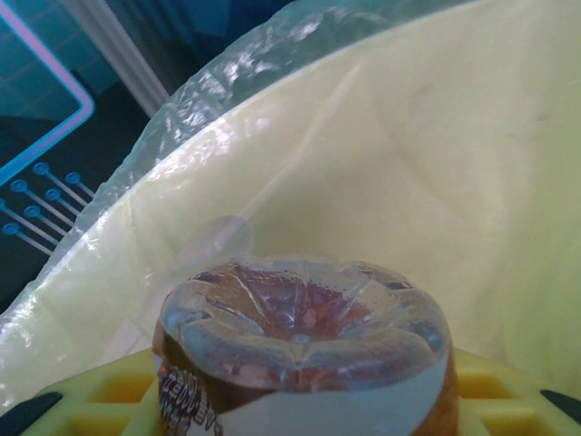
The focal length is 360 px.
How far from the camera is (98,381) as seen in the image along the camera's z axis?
0.07 m

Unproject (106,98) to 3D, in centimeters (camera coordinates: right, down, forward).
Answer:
(-27.3, -18.1, 51.9)

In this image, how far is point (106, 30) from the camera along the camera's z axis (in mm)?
457

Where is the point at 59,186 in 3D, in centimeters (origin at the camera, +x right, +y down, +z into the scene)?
(-34.9, -5.3, 52.9)

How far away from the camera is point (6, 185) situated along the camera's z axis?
0.48 meters

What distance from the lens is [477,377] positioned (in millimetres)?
71

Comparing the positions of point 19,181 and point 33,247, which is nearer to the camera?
point 19,181

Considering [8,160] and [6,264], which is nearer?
[8,160]

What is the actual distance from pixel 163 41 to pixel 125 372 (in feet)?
1.37

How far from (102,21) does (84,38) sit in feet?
0.14

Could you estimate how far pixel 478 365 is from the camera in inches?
2.84

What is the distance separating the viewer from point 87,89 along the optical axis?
497 mm

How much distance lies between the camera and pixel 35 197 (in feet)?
1.69

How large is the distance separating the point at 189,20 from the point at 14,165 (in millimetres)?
344

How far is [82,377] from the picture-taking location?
68mm

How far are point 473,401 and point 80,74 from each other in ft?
1.90

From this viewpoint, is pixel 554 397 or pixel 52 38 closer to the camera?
pixel 554 397

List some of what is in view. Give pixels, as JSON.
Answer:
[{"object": "bottle", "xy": [305, 355]}]
